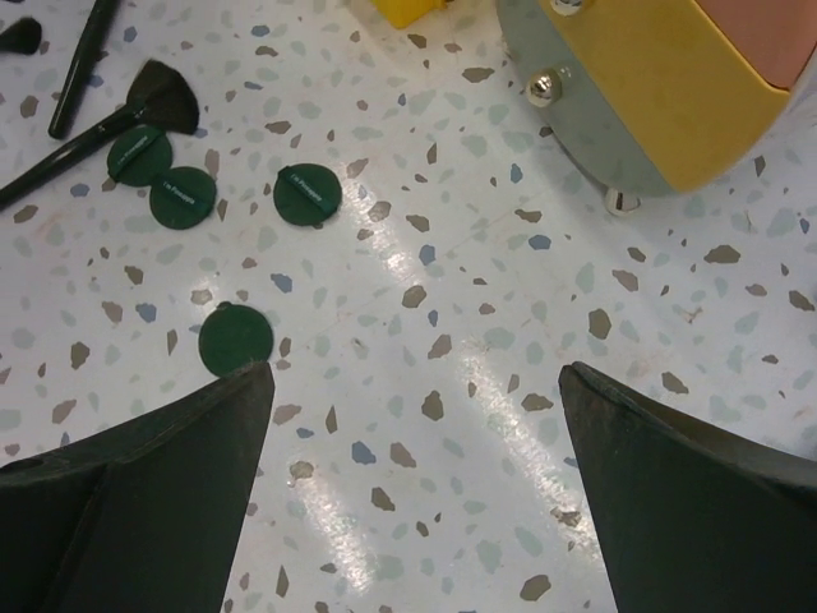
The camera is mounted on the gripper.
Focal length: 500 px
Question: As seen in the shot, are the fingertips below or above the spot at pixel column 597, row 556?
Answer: In the shot, the fingertips are above the spot at pixel column 597, row 556.

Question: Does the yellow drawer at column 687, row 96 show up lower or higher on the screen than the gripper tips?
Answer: The yellow drawer at column 687, row 96 is higher in the 2D image.

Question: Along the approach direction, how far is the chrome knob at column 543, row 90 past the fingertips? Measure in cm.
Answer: Around 23.3 cm to go.

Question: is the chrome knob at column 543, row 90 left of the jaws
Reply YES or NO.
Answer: NO

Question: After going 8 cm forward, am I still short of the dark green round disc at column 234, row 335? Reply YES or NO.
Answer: YES

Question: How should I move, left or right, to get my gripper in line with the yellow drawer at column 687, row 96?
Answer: Right, as far as I can tell.

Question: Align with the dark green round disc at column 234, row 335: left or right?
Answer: Left, judging by the image.

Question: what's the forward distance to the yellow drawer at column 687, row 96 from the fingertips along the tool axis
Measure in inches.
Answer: Estimated 5.4 in.

